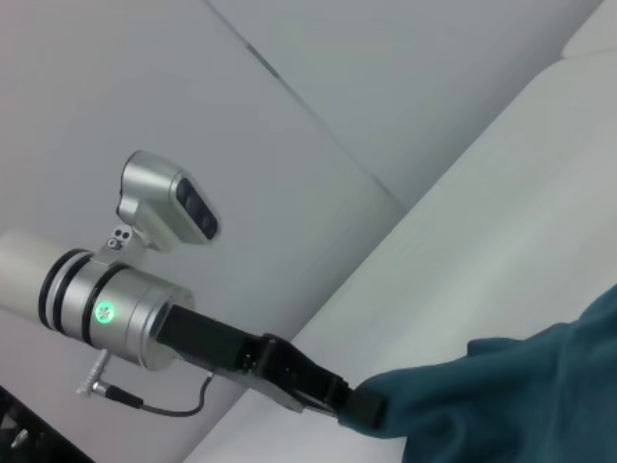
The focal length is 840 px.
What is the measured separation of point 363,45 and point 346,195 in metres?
0.155

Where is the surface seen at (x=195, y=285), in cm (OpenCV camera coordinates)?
(-11.4, 5.4, 84.8)

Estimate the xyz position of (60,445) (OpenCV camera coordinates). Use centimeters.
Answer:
(-47.7, 41.1, 164.3)

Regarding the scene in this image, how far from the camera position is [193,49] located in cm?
81.6

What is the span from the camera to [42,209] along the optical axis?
31.45 inches

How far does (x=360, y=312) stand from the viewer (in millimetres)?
745

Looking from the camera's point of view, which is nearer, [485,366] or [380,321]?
[485,366]

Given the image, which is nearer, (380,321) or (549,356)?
(549,356)

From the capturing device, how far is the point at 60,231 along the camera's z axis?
0.806 meters

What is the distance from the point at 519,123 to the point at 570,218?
0.228 metres

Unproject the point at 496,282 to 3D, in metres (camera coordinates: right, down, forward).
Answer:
(0.134, 0.037, 0.602)

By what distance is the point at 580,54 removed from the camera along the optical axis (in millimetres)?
808

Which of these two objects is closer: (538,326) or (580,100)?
(538,326)

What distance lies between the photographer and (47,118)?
78.8cm

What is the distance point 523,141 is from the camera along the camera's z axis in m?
0.757

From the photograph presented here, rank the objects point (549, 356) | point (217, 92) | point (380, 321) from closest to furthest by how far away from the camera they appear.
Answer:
point (549, 356)
point (380, 321)
point (217, 92)

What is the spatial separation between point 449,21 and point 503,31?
0.203 ft

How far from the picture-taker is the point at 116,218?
0.817 metres

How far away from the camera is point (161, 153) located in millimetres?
821

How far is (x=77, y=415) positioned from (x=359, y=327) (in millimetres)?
276

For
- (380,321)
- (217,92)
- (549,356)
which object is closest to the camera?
(549,356)

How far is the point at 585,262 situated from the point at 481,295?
0.295ft

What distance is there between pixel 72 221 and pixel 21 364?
139 mm
